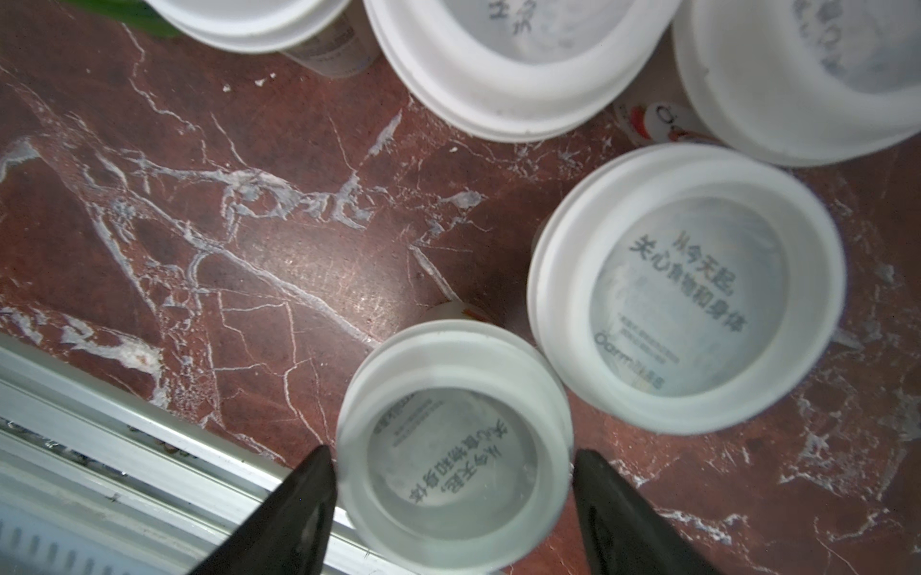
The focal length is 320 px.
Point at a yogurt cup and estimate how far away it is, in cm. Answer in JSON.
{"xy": [465, 494], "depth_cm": 9.8}
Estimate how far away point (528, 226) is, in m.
0.15
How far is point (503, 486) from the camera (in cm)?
9.5
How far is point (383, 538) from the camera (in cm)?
9.2
